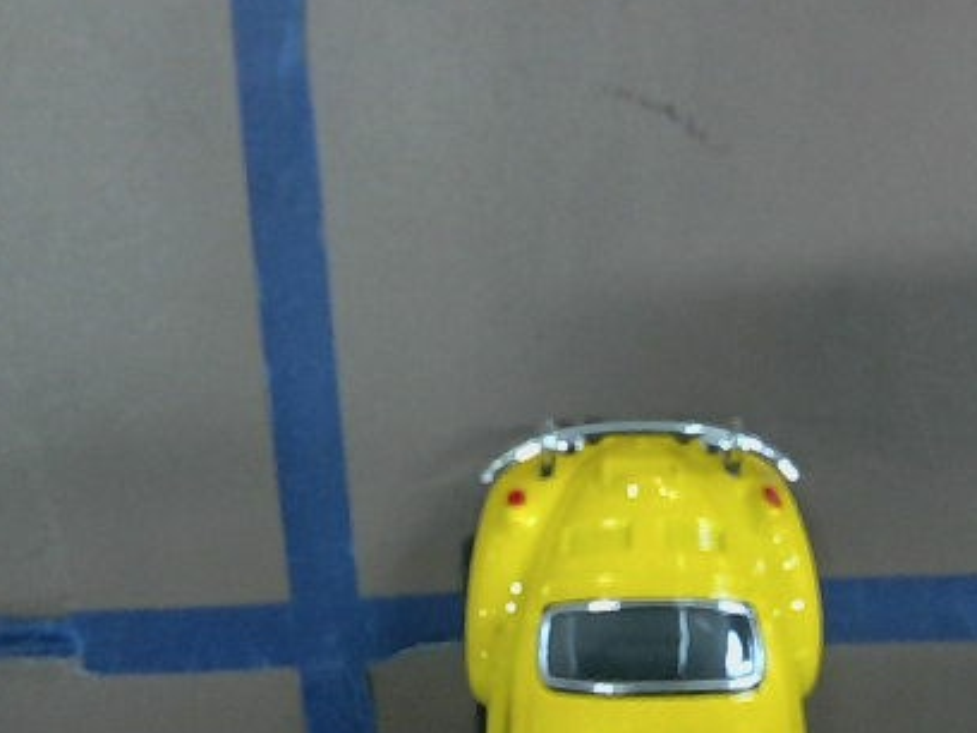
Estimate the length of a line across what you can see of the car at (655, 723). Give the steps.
Physical span ≈ 3.8 cm
Edge pixels: (484, 723), (803, 723)
Span in pixels = 803 − 484 = 319 px
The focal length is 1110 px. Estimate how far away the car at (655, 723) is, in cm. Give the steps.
Distance from the camera = focal length × physical span ÷ span in pixels = 1110 × 3.8 ÷ 319 = 13.2 cm
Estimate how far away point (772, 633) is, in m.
0.131
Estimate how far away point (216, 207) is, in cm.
15.4
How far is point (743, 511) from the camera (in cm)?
13.7
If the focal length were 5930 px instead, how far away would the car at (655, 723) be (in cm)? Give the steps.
Distance from the camera = focal length × physical span ÷ span in pixels = 5930 × 3.8 ÷ 319 = 70.6 cm
